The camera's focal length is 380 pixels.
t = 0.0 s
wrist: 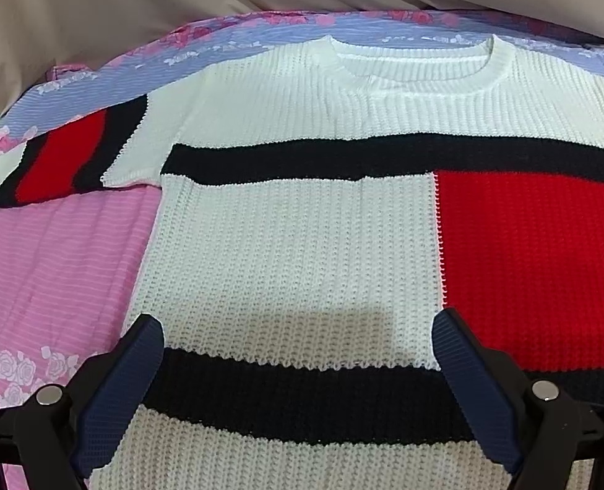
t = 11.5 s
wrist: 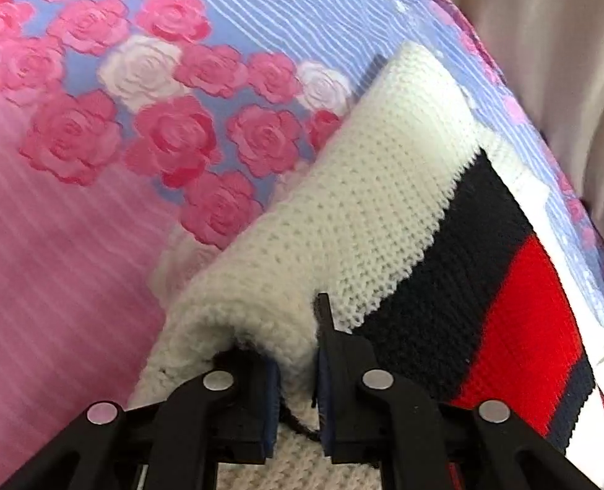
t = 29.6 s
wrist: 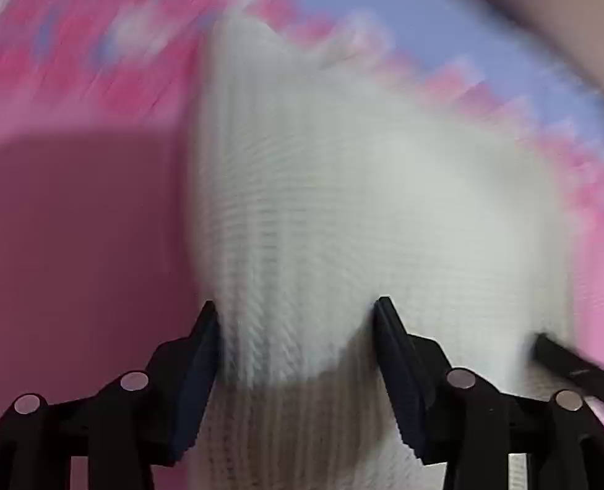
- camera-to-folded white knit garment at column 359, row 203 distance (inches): 5
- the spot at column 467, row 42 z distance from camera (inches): 11
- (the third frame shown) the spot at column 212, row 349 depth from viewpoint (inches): 4
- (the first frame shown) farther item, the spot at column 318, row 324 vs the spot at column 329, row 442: spot at column 318, row 324
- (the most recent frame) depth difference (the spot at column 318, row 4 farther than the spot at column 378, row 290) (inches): 3
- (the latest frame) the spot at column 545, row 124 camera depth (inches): 13
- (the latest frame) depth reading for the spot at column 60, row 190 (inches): 5
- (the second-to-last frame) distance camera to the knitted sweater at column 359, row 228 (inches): 5
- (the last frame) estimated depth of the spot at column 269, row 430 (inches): 4
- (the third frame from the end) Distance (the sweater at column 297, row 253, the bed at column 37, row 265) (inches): 10
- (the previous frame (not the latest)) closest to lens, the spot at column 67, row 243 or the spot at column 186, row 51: spot at column 67, row 243
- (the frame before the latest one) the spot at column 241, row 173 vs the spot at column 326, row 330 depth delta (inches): 2
